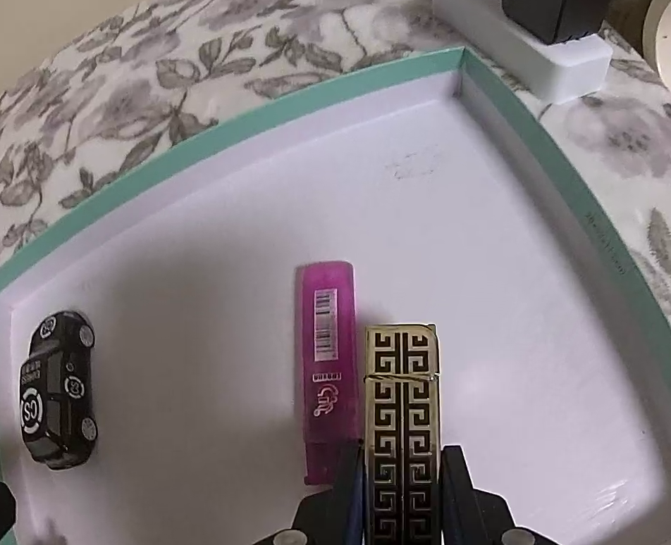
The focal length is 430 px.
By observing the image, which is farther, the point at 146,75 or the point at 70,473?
the point at 146,75

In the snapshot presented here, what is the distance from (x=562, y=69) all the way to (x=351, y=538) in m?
0.217

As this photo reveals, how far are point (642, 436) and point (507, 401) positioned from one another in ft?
0.183

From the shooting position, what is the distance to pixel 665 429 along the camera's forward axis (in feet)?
0.379

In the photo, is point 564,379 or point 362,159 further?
point 362,159

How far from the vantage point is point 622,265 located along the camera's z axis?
128 mm

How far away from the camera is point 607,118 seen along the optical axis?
7.38 inches

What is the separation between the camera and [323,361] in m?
0.145

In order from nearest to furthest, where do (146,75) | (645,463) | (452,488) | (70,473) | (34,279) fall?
(452,488) < (645,463) < (70,473) < (34,279) < (146,75)

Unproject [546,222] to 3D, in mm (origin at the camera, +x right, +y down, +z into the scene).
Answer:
(86, -23, 164)

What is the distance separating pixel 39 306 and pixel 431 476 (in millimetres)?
224

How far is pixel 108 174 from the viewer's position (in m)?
0.237

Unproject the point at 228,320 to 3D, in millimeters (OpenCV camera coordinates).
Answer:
(-44, 18, 173)

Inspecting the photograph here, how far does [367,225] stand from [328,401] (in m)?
0.076

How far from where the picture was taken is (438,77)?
0.635 ft

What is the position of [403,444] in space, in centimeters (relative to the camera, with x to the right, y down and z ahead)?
(1.7, 4.4, 10.3)

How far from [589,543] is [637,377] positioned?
2.53 inches

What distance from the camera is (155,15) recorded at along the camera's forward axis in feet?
1.086

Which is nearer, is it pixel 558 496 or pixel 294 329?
pixel 558 496

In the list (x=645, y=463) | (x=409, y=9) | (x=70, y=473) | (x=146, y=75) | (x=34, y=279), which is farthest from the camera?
(x=146, y=75)

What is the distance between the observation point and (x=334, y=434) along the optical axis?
13.5cm

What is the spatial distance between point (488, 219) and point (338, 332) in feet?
0.257

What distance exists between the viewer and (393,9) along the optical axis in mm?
254
